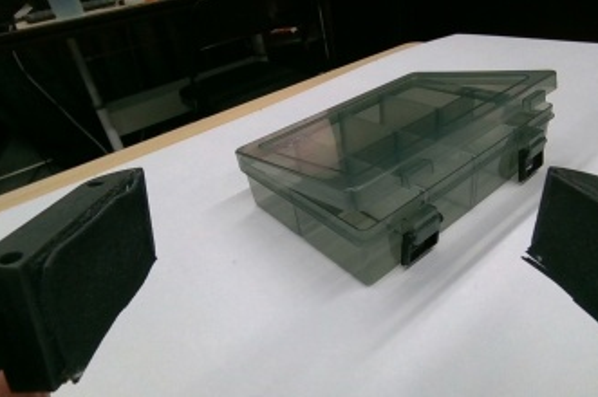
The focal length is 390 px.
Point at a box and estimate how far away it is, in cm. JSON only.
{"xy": [401, 166], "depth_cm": 19.8}
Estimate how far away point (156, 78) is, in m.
1.830
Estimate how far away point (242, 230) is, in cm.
28.1
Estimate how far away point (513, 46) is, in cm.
56.1
